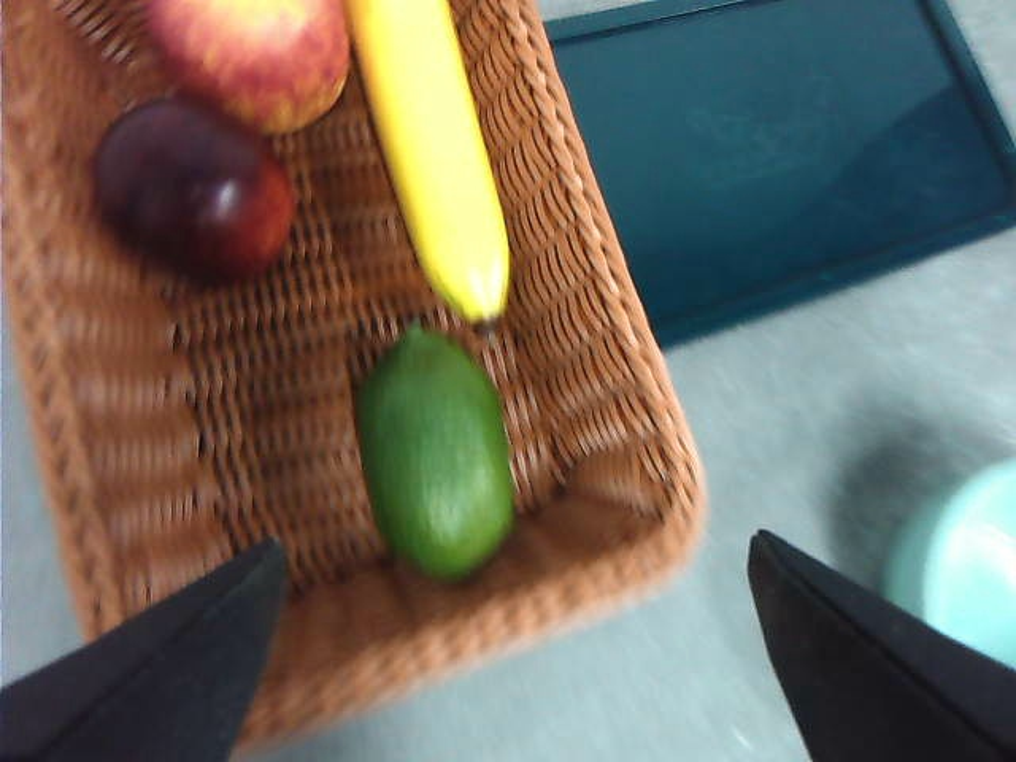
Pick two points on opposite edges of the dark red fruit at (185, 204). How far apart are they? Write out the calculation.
Real size ≈ 5.2 cm
Edge pixels: (152, 258), (234, 126)
Size in pixels = √((234 - 152)² + (258 - 126)²) = 155 px
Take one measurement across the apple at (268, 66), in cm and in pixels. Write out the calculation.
Real size ≈ 5.9 cm
Edge pixels: (175, 66), (348, 66)
Size in pixels = 348 - 175 = 173 px
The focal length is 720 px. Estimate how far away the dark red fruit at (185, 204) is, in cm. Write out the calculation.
Distance = focal length × real size / size in pixels = 720 × 5.2 / 155 = 24.2 cm
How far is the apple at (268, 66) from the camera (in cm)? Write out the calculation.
Distance = focal length × real size / size in pixels = 720 × 5.9 / 173 = 24.6 cm
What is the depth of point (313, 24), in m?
0.246
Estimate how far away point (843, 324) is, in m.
0.339
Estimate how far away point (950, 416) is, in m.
0.339
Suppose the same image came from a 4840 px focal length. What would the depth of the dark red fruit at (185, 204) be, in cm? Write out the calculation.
Distance = focal length × real size / size in pixels = 4840 × 5.2 / 155 = 162.4 cm
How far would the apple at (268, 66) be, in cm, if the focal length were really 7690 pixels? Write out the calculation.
Distance = focal length × real size / size in pixels = 7690 × 5.9 / 173 = 262.3 cm
